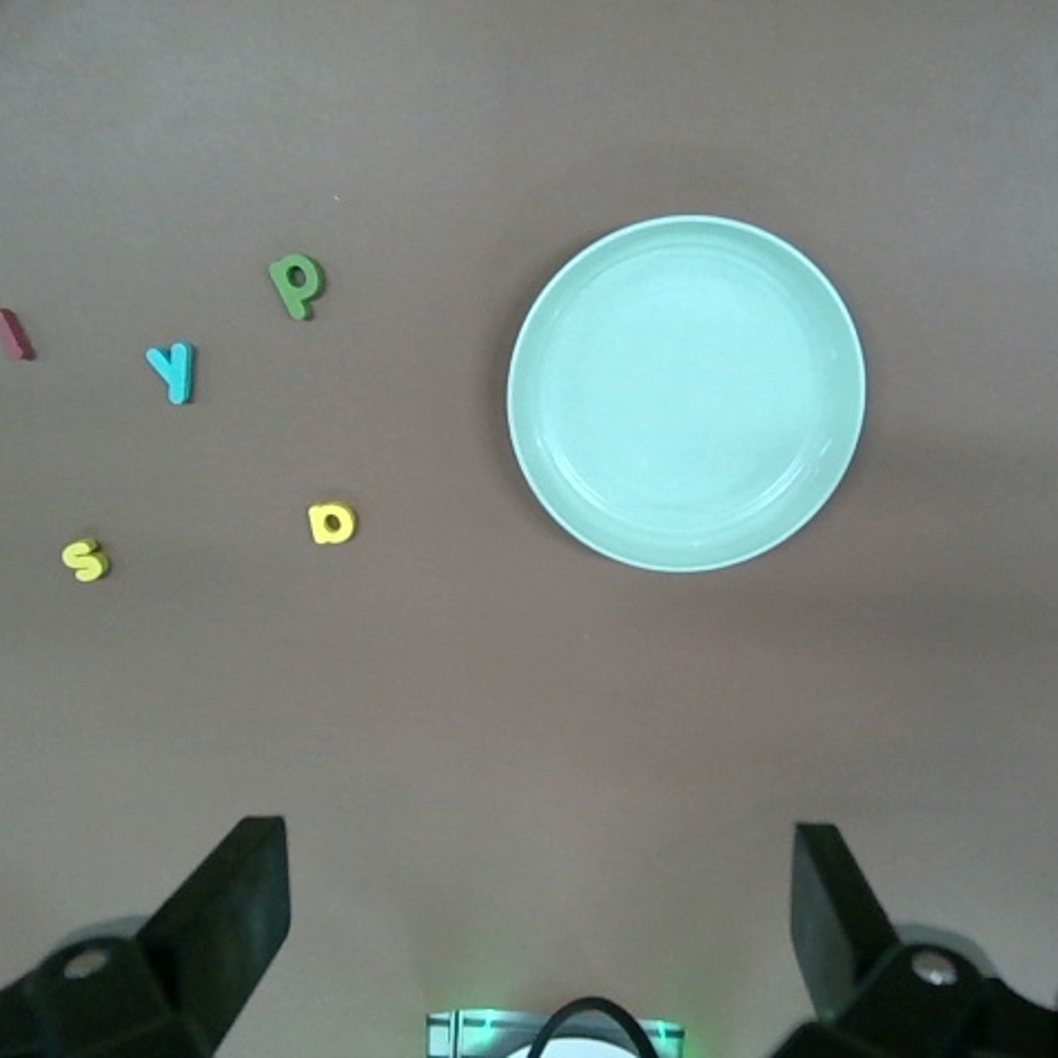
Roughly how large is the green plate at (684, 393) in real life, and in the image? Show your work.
Real size ≈ 19.8 cm
Edges: (506, 393), (866, 393)
Size in the image = 866 − 506 = 360 px
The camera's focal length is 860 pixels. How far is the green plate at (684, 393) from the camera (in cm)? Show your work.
Distance from the camera = focal length × real size ÷ size in the image = 860 × 19.8 ÷ 360 = 47.3 cm
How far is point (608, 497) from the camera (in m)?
0.510
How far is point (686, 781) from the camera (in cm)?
58.4
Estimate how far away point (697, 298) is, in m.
0.474
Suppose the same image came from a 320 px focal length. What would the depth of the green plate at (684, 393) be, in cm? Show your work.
Distance from the camera = focal length × real size ÷ size in the image = 320 × 19.8 ÷ 360 = 17.6 cm
